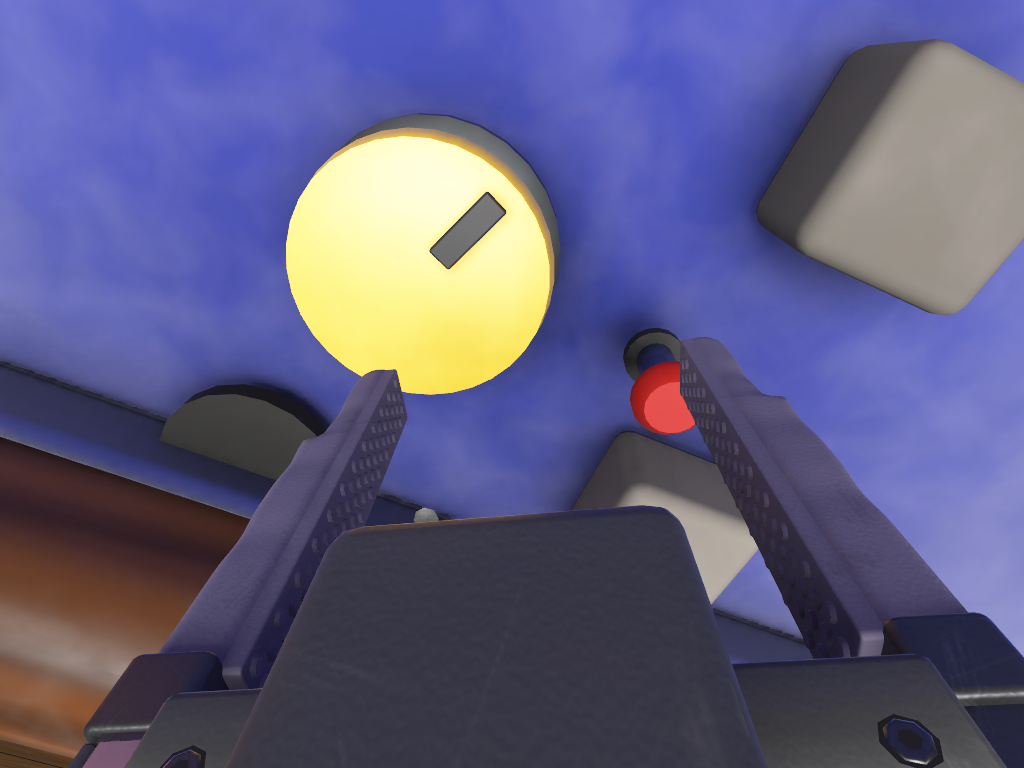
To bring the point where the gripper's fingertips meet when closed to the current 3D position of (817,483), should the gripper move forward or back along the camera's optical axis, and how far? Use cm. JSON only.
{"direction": "back", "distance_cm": 7.1}

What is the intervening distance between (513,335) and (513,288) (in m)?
0.02

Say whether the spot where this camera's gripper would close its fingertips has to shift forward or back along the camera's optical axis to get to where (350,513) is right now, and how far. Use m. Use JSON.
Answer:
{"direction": "back", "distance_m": 0.046}

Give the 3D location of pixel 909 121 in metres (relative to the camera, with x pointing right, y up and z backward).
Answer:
(0.120, 0.079, -0.174)

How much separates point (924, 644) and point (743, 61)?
0.709 feet

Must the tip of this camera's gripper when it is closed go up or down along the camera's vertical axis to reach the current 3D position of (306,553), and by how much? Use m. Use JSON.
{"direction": "down", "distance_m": 0.031}

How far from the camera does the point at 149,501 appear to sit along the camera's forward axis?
0.881 feet

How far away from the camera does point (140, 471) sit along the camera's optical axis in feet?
0.89

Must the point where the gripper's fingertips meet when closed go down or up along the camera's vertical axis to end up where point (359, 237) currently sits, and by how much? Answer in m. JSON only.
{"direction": "up", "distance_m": 0.052}

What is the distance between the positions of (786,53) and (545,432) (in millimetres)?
190

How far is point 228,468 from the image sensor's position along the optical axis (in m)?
0.29

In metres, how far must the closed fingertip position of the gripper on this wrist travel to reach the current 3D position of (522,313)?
0.06

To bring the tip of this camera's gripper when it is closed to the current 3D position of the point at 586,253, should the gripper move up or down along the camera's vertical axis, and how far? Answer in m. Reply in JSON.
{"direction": "up", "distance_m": 0.056}

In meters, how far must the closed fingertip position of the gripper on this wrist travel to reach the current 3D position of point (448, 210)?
0.07

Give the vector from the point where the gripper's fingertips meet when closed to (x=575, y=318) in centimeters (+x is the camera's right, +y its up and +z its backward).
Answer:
(2.2, 2.9, -9.9)

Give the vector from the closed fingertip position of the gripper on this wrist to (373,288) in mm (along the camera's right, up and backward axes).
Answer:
(-60, 35, -48)

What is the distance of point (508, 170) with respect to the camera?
0.673 ft

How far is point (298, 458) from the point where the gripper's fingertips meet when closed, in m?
0.07

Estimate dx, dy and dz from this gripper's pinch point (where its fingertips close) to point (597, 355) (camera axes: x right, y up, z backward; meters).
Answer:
(0.033, 0.013, -0.108)

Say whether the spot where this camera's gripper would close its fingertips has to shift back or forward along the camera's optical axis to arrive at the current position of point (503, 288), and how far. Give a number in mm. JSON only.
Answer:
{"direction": "forward", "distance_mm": 46}
